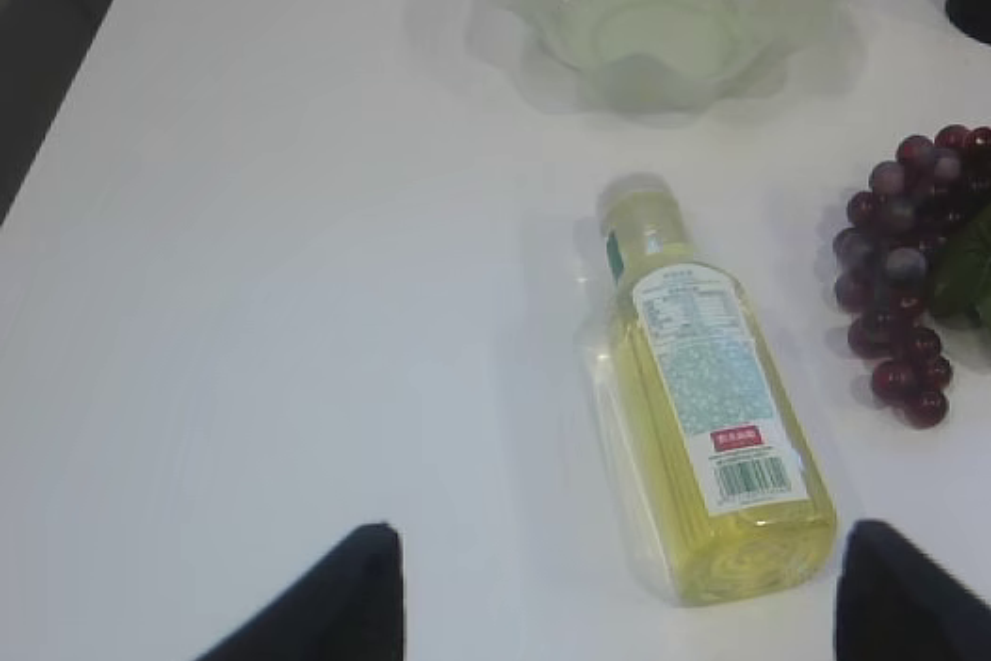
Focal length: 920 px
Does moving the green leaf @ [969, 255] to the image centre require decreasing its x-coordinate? Yes
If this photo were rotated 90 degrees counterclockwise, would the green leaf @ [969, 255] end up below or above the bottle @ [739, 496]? Above
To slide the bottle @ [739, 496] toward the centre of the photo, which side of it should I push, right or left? Right
